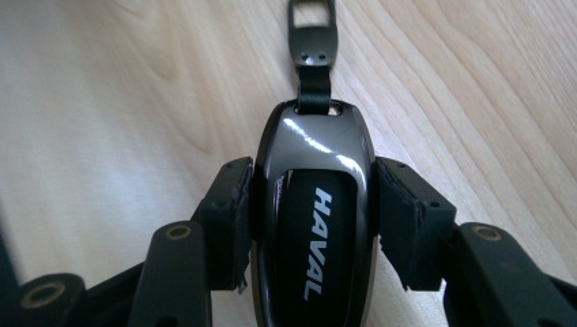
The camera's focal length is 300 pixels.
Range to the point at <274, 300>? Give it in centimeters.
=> 8
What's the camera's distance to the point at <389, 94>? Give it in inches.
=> 5
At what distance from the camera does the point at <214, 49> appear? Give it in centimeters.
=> 14
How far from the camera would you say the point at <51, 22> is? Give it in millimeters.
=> 145
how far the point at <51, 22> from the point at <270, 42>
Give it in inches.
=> 4
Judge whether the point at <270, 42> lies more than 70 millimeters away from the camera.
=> Yes
